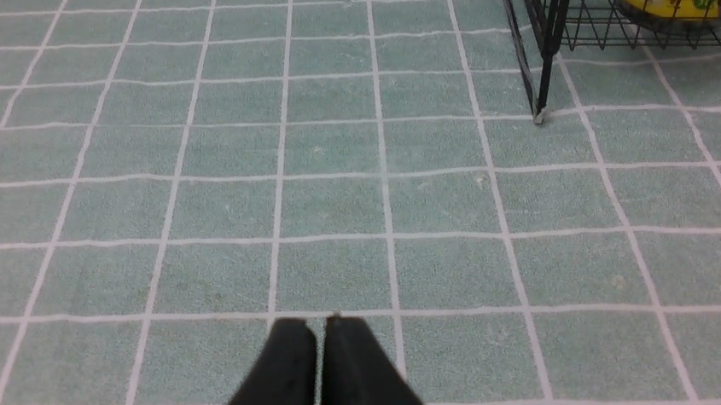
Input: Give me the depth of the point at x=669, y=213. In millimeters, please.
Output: ~338 mm
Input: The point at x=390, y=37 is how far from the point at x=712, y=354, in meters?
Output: ~0.240 m
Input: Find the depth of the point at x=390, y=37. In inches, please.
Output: ~17.4 in
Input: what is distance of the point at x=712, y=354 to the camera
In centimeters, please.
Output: ~28.7 cm
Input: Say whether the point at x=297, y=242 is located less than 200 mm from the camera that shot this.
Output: no
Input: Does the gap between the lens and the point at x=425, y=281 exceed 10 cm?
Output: yes
